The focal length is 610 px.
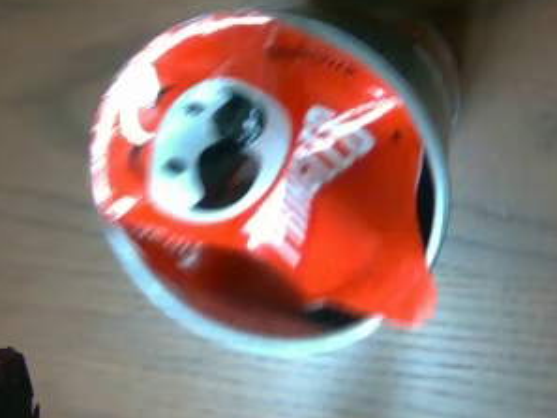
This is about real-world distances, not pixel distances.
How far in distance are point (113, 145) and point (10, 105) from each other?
0.495 ft

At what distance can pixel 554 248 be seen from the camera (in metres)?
0.201

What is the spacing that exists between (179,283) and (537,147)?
12.6 centimetres

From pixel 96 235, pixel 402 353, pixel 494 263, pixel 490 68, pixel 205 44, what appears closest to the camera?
pixel 205 44

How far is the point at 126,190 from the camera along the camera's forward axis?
124mm

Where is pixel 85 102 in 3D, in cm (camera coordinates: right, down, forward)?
(-7.4, -4.2, 23.7)

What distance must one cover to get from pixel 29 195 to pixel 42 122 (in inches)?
1.35

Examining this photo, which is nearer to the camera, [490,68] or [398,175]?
[398,175]

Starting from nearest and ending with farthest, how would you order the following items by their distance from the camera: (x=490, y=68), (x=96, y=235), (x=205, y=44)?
(x=205, y=44)
(x=490, y=68)
(x=96, y=235)

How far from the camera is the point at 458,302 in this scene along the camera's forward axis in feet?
0.720

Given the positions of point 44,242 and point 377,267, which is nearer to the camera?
point 377,267

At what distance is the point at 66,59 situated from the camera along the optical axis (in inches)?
9.19

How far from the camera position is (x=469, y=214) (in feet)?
0.676

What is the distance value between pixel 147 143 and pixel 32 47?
0.475 feet

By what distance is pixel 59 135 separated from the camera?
0.247m

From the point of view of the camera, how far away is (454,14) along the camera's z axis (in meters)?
0.185

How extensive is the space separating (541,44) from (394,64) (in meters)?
0.097

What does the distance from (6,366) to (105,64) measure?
158 millimetres

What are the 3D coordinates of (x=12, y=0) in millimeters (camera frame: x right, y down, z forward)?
(-101, -79, 232)

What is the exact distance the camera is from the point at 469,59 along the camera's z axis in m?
0.188

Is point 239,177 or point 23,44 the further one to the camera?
point 23,44

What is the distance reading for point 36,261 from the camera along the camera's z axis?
27.4 cm

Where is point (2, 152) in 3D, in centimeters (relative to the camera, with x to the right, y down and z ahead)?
(-11.4, -2.4, 25.9)
